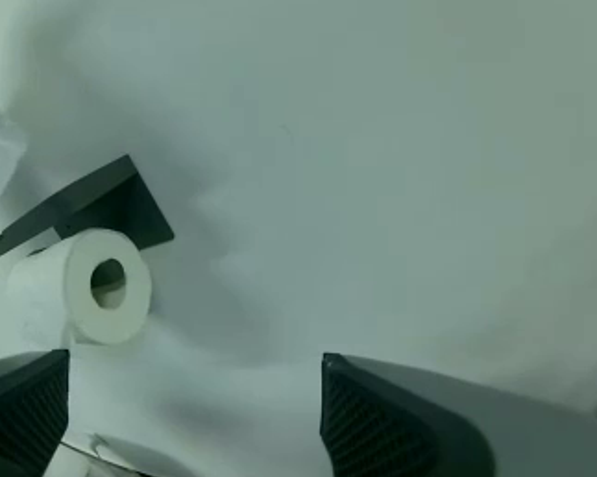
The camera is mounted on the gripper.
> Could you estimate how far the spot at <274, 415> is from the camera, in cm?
The spot at <274, 415> sits about 39.3 centimetres away.
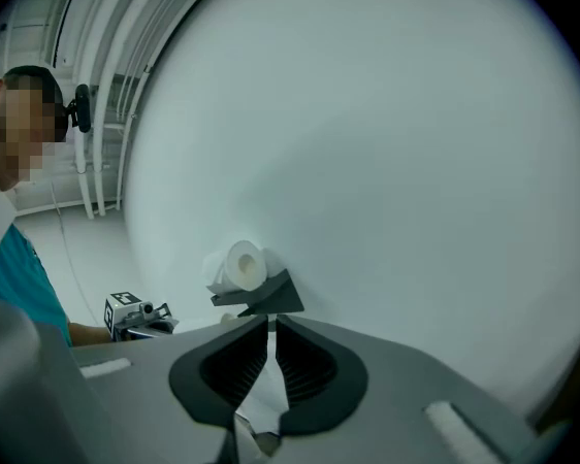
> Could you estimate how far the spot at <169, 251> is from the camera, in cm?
The spot at <169, 251> sits about 60.2 centimetres away.
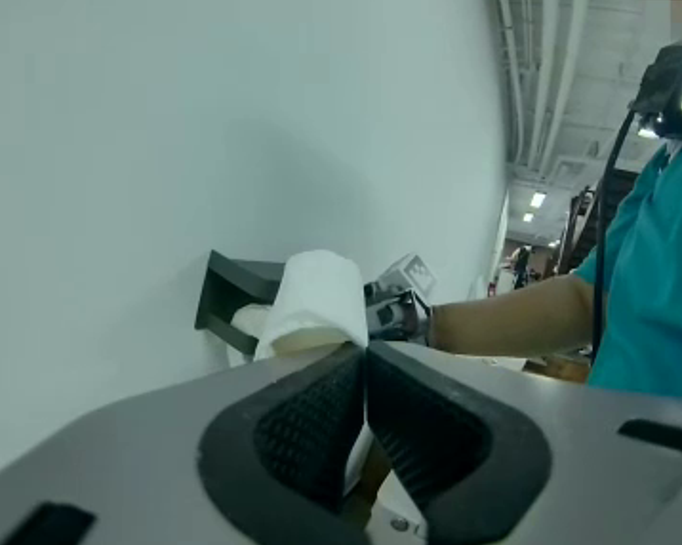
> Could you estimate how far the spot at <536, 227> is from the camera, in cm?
The spot at <536, 227> sits about 452.7 centimetres away.
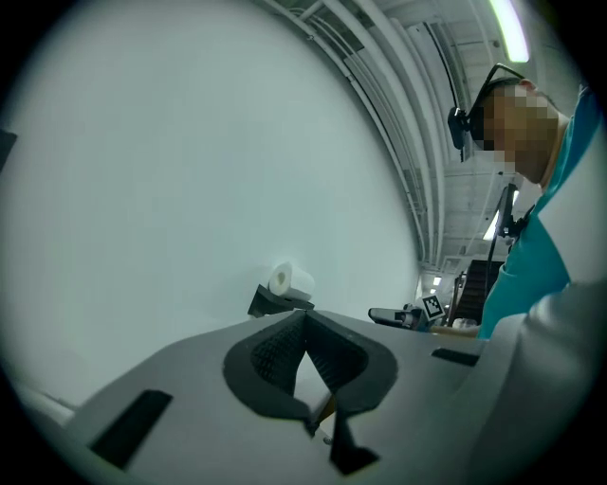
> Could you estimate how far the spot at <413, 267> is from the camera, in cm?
The spot at <413, 267> sits about 244.0 centimetres away.
